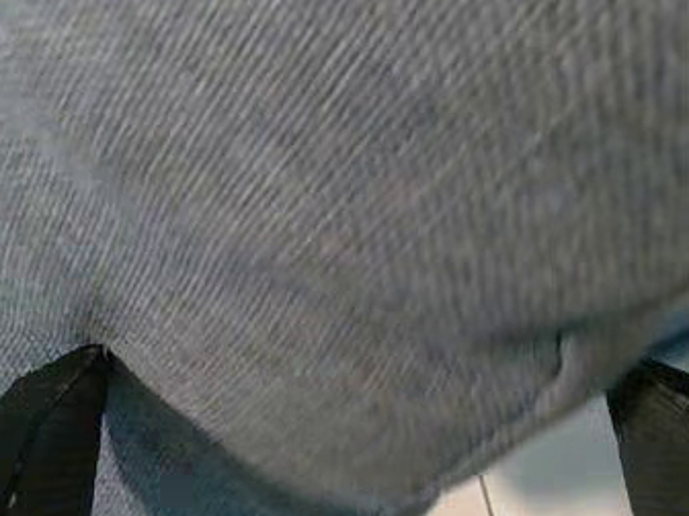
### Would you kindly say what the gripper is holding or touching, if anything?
Apparently the grey material between its jaws

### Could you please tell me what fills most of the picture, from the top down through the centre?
It is a piece of grey ribbed fabric.

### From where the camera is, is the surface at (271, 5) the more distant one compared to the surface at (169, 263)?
No.

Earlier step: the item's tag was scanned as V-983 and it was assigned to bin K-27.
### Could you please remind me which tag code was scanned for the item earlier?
V-983

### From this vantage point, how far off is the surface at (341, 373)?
Around 8.9 centimetres.

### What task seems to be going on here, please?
Handling a fabric item

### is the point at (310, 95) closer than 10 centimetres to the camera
Yes.

